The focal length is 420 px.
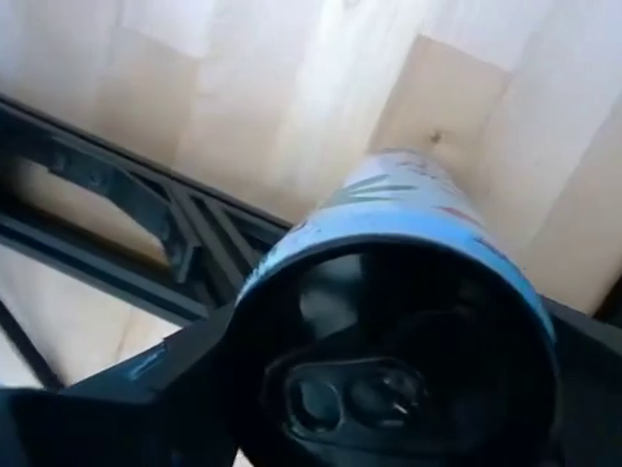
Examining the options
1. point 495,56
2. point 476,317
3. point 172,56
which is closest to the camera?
point 476,317

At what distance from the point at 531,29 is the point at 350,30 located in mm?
83

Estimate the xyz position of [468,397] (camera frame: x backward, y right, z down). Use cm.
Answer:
(-7.5, 2.9, 3.0)

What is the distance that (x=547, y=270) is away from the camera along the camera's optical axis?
213mm

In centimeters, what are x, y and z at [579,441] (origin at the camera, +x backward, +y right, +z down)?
(-7.4, 5.1, 3.9)

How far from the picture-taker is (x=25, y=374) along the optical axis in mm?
310

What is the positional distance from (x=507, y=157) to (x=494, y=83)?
0.036 m

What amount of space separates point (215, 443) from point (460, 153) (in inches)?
6.94

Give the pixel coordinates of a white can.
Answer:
(408,214)

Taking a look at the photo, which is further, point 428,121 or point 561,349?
point 428,121

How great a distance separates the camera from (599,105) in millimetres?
186

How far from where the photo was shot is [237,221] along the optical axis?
0.721 ft

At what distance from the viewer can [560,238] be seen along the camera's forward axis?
0.207m

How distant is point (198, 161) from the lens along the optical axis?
23.5 centimetres

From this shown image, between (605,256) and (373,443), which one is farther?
(605,256)

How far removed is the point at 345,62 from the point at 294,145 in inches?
1.90

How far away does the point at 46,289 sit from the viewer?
11.06 inches

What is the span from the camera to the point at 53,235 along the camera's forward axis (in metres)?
0.249
